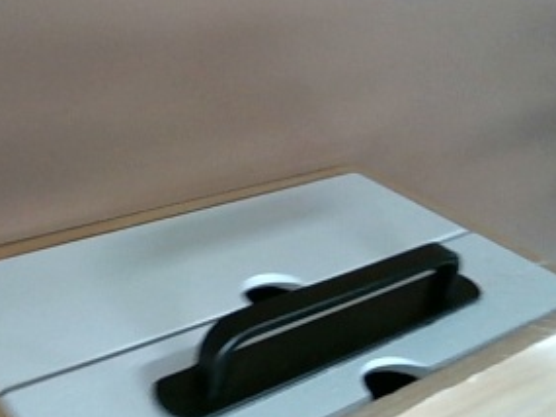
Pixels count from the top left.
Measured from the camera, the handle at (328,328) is 35 centimeters away.
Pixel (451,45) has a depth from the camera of 61 centimeters.
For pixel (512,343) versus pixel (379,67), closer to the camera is pixel (512,343).
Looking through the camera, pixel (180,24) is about 43 centimeters away.
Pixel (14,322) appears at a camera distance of 35 centimeters.
